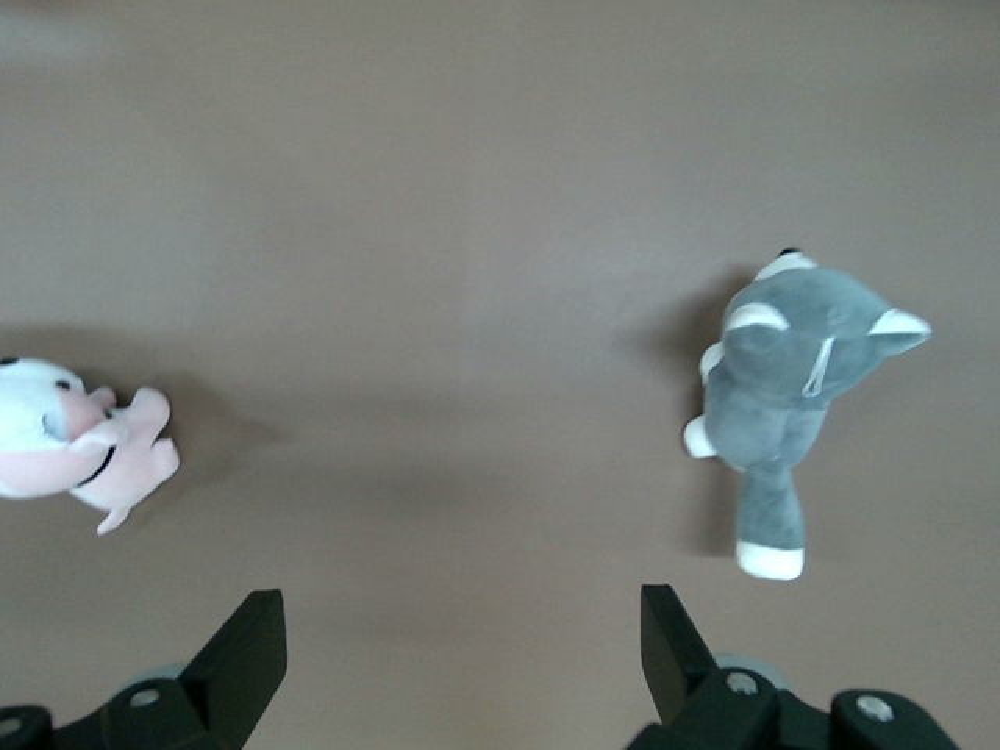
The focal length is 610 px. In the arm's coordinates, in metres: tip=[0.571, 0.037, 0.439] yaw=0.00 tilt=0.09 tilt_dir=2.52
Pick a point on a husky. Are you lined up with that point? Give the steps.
Husky: at (789, 399)
Going straight down, the gripper lands at: (520, 407)
Offset right in the picture ≈ 0.215 m
Offset up in the picture ≈ 0.019 m
Picture right, in the arm's axes = (cos(yaw), sin(yaw)) = (cos(0.00), sin(0.00)) = (1.000, 0.000)
Picture up, in the arm's axes = (-sin(yaw), cos(yaw)) = (0.000, 1.000)
Move = offset right · picture right + offset up · picture up = 0.215 · (1.000, 0.000) + 0.019 · (0.000, 1.000) = (0.215, 0.019) m
Goal = tip + move = (0.571, 0.037) + (0.215, 0.019) = (0.786, 0.056) m
Length of the move = √(0.215² + 0.019²) = 0.216 m
Lined up (within 0.02 m)? 0.216 ≥ 0.02, so no
